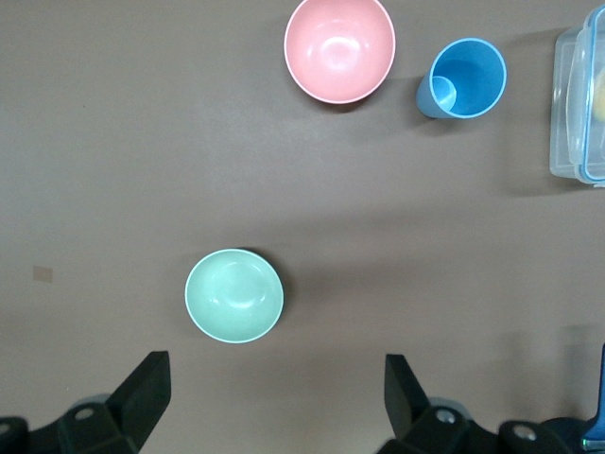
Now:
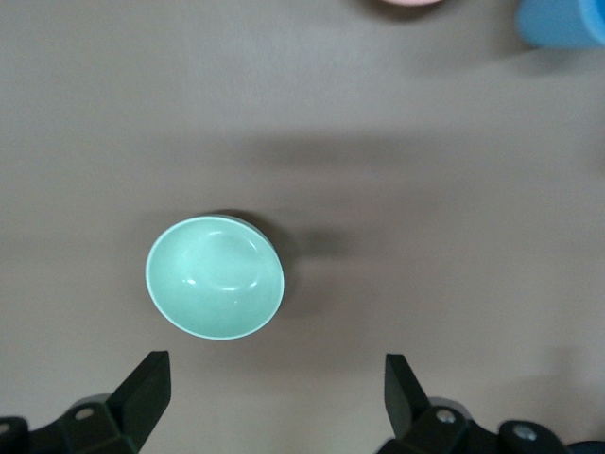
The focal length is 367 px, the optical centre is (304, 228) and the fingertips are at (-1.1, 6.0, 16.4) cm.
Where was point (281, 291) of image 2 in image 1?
[282, 303]
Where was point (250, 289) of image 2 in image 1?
[260, 303]
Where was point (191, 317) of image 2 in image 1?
[216, 326]
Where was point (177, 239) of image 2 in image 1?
[206, 268]
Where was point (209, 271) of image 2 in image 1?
[229, 292]
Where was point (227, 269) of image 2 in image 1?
[242, 289]
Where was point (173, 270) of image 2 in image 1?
[203, 292]
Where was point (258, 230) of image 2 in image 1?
[263, 259]
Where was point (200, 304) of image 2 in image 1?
[223, 316]
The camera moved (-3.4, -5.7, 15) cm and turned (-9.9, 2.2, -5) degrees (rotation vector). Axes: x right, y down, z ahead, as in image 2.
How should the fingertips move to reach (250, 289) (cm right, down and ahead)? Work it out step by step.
Match in image 1: (260, 303)
Lens distortion: small
Corrected for the turn = (260, 303) rotated by (9.9, -2.2, 5) degrees = (243, 234)
Disparity in y = 234 − 289 = -55 px
Pixels from centre = 234 − 228 = 6 px
Depth = (focal length × move down − pixels from centre × move ahead) ÷ disparity = (367 × (-5.7) − 6 × 15) ÷ (-55) = (-2091.9 − 90) ÷ (-55) = -2181.9 ÷ (-55) = 39.7 cm
Right of the camera = (x − centre x) × depth ÷ focal length = (250 − 304) × 39.7 ÷ 367 = -5.8 cm
Down from the camera = (y − centre y) × depth ÷ focal length = (289 − 228) × 39.7 ÷ 367 = 6.6 cm
Offset = (right, down, depth) − fingertips = (-5.8, 6.6, 39.7) − (-1.1, 6.0, 16.4) = (-4.7, 0.6, 23.3) cm
Would closing now pinch that exact spot? no
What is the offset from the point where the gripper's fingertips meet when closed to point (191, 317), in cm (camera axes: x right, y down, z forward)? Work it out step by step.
Match in image 1: (216, 326)
Lens distortion: small
Corrected for the turn = (216, 326) rotated by (9.9, -2.2, 5) degrees = (198, 253)
Disparity in y = 253 − 317 = -64 px
Pixels from centre = 253 − 228 = 25 px
Depth = (focal length × move down − pixels from centre × move ahead) ÷ disparity = (367 × (-5.7) − 25 × 15) ÷ (-64) = (-2091.9 − 375) ÷ (-64) = -2466.9 ÷ (-64) = 38.5 cm
Right of the camera = (x − centre x) × depth ÷ focal length = (191 − 304) × 38.5 ÷ 367 = -11.9 cm
Down from the camera = (y − centre y) × depth ÷ focal length = (317 − 228) × 38.5 ÷ 367 = 9.3 cm
Offset = (right, down, depth) − fingertips = (-11.9, 9.3, 38.5) − (-1.1, 6.0, 16.4) = (-10.8, 3.3, 22.1) cm
Would closing now pinch that exact spot? no
